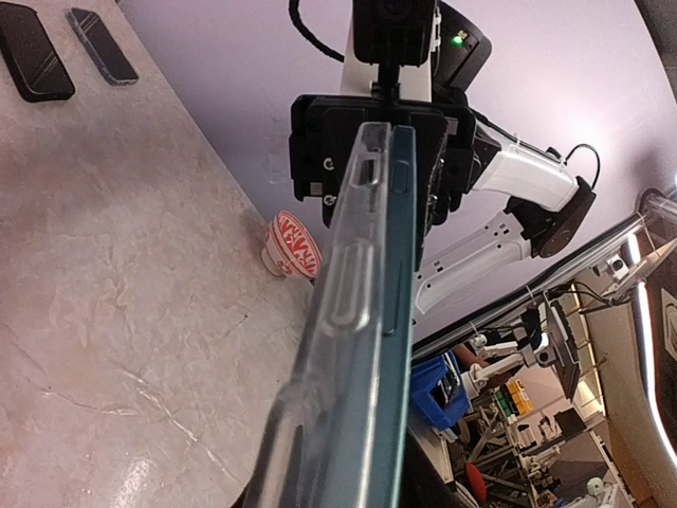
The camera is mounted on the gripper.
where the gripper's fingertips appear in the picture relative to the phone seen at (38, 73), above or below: below
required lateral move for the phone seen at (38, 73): left
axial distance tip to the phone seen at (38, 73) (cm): 24.8
